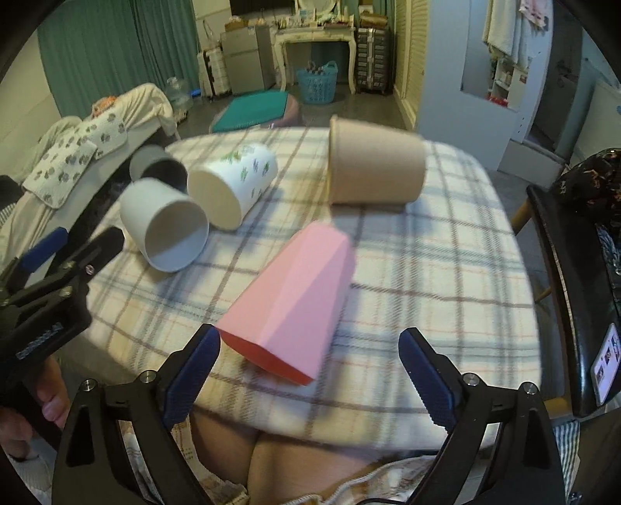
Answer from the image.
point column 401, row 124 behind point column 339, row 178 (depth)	1241 millimetres
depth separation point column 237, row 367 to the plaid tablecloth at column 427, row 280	28 millimetres
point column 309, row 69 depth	1543 millimetres
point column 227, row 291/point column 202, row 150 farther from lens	Point column 202, row 150
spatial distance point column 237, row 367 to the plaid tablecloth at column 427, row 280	166 millimetres
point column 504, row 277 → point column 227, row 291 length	261 millimetres
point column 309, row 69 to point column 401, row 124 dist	931 millimetres
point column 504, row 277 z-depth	177 millimetres
